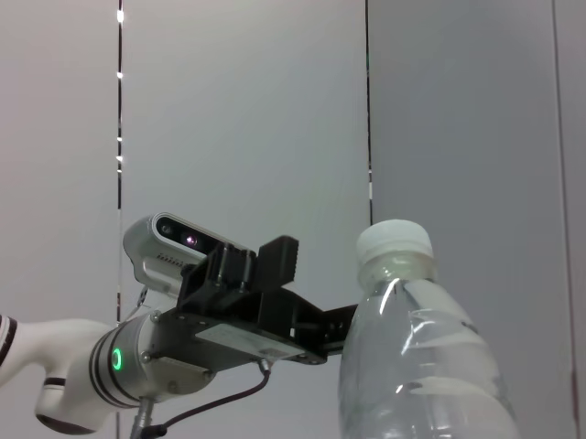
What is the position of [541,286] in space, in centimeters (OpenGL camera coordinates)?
(25.3, -6.9, -58.5)

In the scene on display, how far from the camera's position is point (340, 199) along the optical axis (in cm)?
90.7

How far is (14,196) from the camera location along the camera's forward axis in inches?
28.88

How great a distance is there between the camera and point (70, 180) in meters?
0.759

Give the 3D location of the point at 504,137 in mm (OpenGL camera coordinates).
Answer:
(235, 96, -641)

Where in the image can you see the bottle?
(421, 367)

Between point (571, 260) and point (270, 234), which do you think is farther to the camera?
point (270, 234)

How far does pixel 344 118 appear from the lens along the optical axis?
921mm

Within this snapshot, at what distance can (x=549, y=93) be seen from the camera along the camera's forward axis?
581 millimetres

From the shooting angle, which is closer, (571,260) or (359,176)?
(571,260)

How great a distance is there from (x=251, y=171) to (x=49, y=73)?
30.7 cm

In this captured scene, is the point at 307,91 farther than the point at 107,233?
Yes

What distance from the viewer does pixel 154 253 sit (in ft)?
1.253

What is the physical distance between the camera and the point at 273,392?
847 mm

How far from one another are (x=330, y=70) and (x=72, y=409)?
677 mm

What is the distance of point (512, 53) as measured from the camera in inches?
24.92

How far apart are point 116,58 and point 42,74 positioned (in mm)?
101

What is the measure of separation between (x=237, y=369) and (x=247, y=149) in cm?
33.4
